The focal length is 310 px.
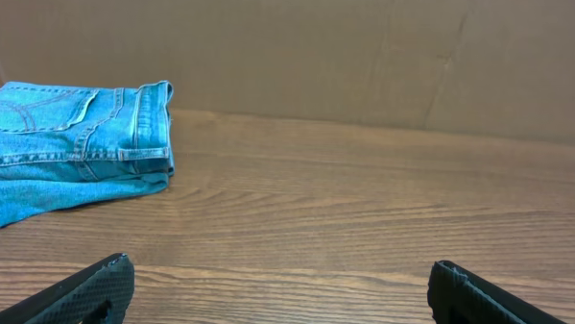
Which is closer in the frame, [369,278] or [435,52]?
[369,278]

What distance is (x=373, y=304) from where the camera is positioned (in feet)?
0.93

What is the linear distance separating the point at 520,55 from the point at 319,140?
1.423 ft

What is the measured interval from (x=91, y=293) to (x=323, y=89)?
570 millimetres

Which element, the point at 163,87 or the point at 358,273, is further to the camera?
the point at 163,87

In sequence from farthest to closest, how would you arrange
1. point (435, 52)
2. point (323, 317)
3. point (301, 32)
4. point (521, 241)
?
point (435, 52), point (301, 32), point (521, 241), point (323, 317)

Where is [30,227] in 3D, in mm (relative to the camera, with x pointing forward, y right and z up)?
(304, -256, -65)

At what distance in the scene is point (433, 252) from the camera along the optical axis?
351 mm

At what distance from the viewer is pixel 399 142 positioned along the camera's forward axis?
59.3cm

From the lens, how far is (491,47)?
59.1 centimetres

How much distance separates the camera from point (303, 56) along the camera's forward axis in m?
0.57

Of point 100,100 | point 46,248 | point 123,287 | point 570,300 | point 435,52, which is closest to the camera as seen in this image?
point 123,287

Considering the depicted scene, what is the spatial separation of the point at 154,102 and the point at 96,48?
222mm

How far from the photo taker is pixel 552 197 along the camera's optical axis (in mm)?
489

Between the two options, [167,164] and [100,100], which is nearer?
[167,164]

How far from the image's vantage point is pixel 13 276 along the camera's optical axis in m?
0.26

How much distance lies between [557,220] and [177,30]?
2.134ft

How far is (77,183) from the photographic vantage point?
1.115 ft

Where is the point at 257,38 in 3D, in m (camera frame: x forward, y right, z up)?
(0.545, -0.052, 0.216)

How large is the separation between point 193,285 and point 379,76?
0.50m

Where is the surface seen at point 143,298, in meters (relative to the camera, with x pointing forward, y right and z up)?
(0.257, -0.120, -0.114)

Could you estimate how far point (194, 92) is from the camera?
23.13 inches

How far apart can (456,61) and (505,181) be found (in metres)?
0.24
